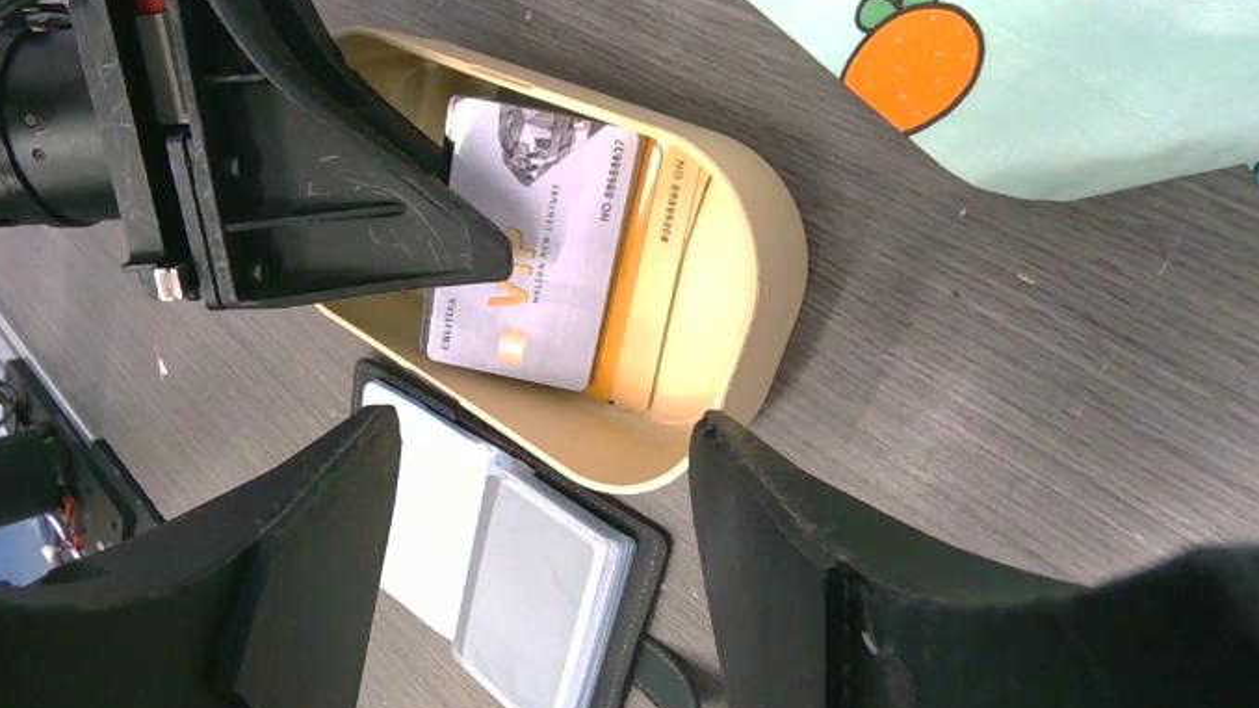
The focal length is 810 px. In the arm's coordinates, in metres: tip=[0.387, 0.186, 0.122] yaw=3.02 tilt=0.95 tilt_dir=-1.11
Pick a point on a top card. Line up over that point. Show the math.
Top card: pixel (558, 244)
Spot straight below the gripper: (769, 351)
Gap right in the picture ≈ -0.059 m
Gap up in the picture ≈ 0.031 m
Picture right, in the arm's axes = (cos(yaw), sin(yaw)) = (cos(3.02), sin(3.02)) = (-0.993, 0.121)
Picture up, in the arm's axes = (-sin(yaw), cos(yaw)) = (-0.121, -0.993)
Move = gap right · picture right + gap up · picture up = -0.059 · (-0.993, 0.121) + 0.031 · (-0.121, -0.993) = (0.055, -0.038) m
Goal = tip + move = (0.387, 0.186) + (0.055, -0.038) = (0.442, 0.148) m
Distance to move = √(0.055² + (-0.038)²) = 0.067 m
Lined up before the move (within 0.02 m)? 0.067 ≥ 0.02, so no
